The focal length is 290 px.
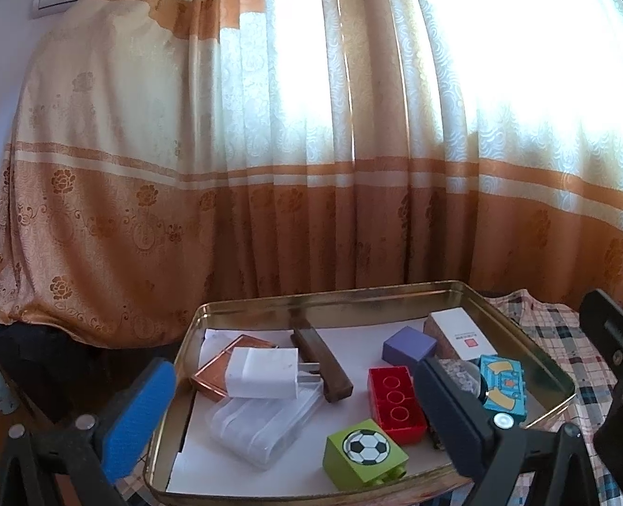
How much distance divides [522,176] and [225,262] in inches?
43.21

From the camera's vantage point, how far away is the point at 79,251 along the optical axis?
0.662 m

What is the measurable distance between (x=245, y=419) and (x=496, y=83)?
64.0cm

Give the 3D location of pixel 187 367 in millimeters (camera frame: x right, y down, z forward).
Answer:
(-98, 89, 197)

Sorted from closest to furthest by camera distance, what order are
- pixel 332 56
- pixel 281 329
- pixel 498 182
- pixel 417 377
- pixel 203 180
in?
1. pixel 417 377
2. pixel 281 329
3. pixel 498 182
4. pixel 332 56
5. pixel 203 180

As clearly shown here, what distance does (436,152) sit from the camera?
543 millimetres

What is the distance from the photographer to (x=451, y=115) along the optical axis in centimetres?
47.5

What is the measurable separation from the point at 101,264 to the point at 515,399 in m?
1.000

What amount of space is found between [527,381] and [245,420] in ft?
0.781

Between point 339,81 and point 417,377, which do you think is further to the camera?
point 339,81

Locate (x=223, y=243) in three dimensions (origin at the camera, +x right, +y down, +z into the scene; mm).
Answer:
(-368, -45, 1160)

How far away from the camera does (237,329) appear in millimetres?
275

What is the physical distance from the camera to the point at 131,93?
28.57 inches

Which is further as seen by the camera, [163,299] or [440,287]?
[163,299]

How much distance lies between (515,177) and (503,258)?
164 millimetres

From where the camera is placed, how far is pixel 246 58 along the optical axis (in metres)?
0.870

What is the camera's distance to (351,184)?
0.696 metres

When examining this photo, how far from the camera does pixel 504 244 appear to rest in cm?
47.5

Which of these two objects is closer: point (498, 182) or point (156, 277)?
point (498, 182)

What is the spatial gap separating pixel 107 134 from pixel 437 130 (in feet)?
3.031

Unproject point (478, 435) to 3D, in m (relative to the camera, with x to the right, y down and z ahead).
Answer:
(0.047, 0.048, 0.057)

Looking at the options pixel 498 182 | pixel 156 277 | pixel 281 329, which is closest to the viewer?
pixel 281 329

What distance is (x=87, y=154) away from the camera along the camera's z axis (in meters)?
0.644
